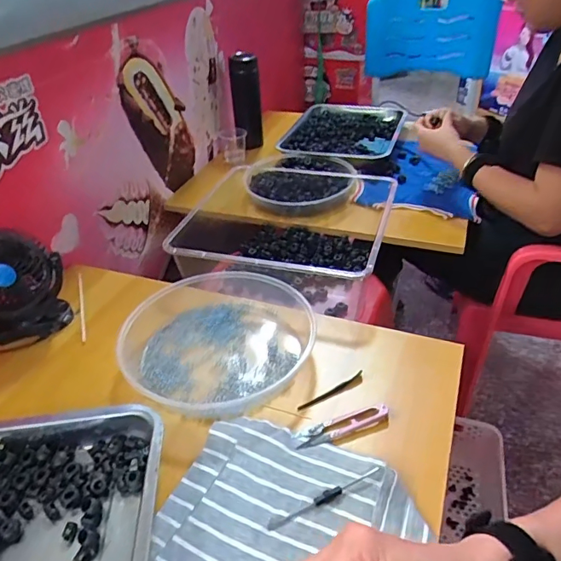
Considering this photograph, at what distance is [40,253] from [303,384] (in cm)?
35.6

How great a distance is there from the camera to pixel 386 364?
577 mm

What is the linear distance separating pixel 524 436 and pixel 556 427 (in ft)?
0.275

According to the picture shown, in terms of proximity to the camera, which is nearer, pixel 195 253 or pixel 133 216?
pixel 195 253

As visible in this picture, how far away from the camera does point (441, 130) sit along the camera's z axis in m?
0.944

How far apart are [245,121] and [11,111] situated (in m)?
0.644

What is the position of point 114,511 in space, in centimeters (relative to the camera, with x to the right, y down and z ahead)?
(-14.9, 20.7, 43.9)

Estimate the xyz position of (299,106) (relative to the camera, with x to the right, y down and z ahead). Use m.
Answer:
(0.074, -0.677, 1.898)

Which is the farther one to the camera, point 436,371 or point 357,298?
point 357,298

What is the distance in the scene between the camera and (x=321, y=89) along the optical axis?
5.813ft

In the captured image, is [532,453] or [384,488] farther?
[532,453]

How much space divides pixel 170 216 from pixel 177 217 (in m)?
0.015

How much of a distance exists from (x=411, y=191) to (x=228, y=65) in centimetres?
50.1

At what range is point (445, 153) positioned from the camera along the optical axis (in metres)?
1.015

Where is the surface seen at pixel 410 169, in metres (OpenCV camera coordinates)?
(0.290, -0.248, 1.090)

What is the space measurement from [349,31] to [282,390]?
4.539 feet

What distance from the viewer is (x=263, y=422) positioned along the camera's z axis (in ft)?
1.647

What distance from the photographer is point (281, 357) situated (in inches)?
22.94

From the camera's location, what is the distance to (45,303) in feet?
2.110

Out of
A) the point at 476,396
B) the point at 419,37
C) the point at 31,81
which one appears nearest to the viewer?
the point at 31,81

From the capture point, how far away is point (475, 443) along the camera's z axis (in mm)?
1008

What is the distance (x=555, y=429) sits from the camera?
3.670 ft

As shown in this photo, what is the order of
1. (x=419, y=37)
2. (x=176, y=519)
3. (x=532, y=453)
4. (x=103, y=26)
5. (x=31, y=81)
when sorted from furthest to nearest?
1. (x=419, y=37)
2. (x=532, y=453)
3. (x=103, y=26)
4. (x=31, y=81)
5. (x=176, y=519)
